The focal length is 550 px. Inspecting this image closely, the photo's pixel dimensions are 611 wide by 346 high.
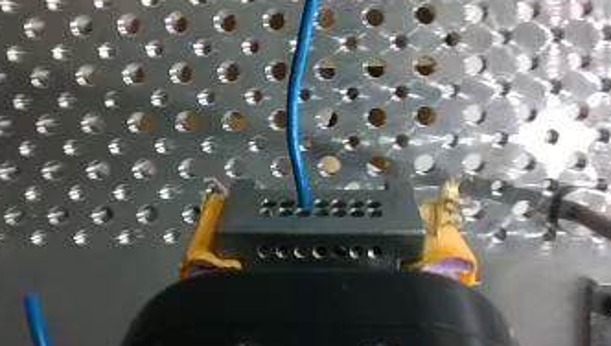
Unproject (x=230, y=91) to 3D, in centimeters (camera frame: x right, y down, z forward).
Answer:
(-3.1, -3.4, 23.1)

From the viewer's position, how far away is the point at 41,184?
24.5 cm

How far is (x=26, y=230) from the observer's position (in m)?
0.25

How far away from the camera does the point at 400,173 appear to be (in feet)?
0.76

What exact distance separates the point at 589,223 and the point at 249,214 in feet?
0.48

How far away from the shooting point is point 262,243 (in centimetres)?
11.2

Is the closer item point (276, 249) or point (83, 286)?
point (276, 249)

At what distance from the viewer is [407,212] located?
0.12 m

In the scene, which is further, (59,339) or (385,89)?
(59,339)

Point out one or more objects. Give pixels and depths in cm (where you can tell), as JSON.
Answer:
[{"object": "blue cable", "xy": [293, 92]}, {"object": "connector", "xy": [317, 218], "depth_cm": 11.4}]

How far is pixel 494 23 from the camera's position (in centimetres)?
21.8

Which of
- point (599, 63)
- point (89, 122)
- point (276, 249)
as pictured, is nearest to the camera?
point (276, 249)

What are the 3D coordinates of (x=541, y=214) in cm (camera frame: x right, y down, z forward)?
(9.8, 1.7, 22.7)

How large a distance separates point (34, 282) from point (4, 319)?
2.4 cm

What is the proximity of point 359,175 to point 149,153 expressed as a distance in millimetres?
90

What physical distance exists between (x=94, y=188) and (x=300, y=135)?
9.3 centimetres

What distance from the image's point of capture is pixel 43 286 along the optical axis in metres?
0.25

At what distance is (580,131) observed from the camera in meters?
0.22
